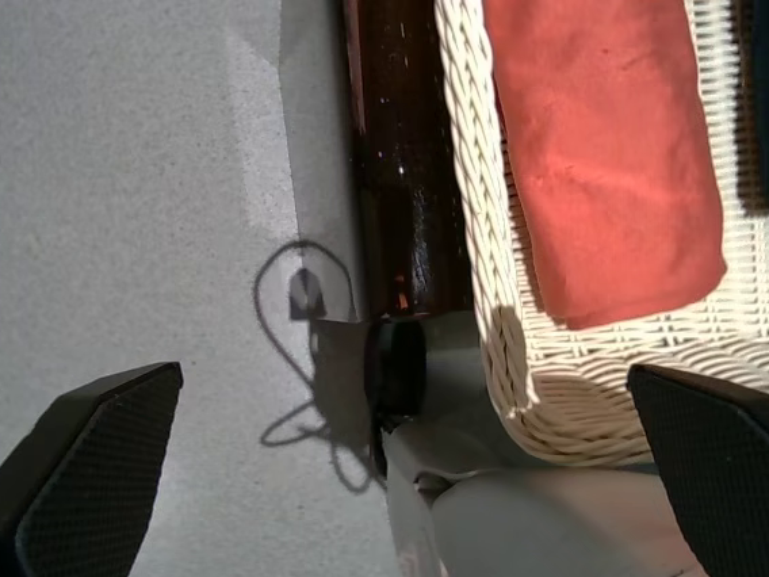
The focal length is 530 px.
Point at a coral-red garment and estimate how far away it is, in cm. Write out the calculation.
Pixel: (607, 149)
Opposite edges: (513, 168), (706, 134)
Span in the image = sqrt((706 - 513)**2 + (168 - 134)**2) = 196 px
True span ~ 8.8 cm
Distance from the camera = focal length * true span / span in the image = 530 * 8.8 / 196 = 23.8 cm
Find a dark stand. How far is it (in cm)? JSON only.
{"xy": [394, 163], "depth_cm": 25.7}
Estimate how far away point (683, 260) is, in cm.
24.6
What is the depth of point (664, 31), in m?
0.23
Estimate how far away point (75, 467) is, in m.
0.07
